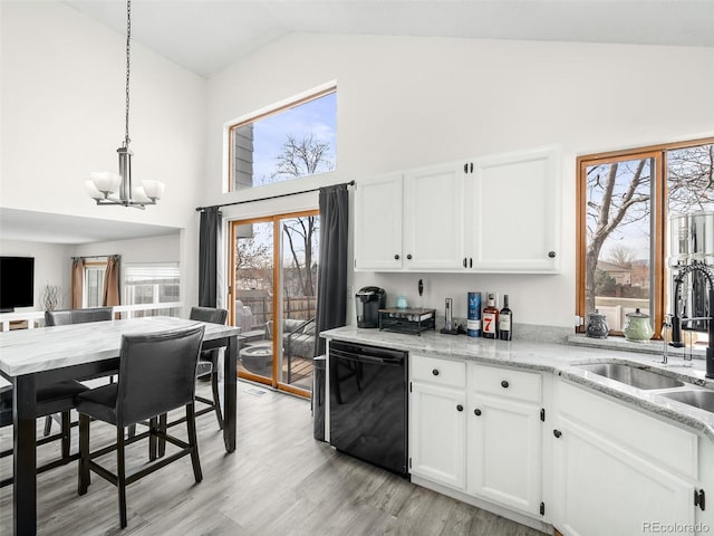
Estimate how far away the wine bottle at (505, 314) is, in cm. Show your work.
Endpoints: (505, 294), (505, 340)
Actual size ≈ 31.5 cm
Size in the image = 340 - 294 = 46 px
Focal length ≈ 350 px
Distance from the camera = focal length · actual size / size in the image = 350 · 31.5 / 46 = 239.7 cm
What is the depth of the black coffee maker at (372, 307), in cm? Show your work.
Endpoints: (371, 285), (371, 328)
Actual size ≈ 34.6 cm
Size in the image = 328 - 285 = 43 px
Distance from the camera = focal length · actual size / size in the image = 350 · 34.6 / 43 = 281.6 cm
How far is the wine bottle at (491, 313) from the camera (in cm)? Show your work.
Endpoints: (491, 292), (489, 338)
Actual size ≈ 32.0 cm
Size in the image = √((491 - 489)² + (338 - 292)²) = 46 px
Distance from the camera = focal length · actual size / size in the image = 350 · 32.0 / 46 = 243.5 cm
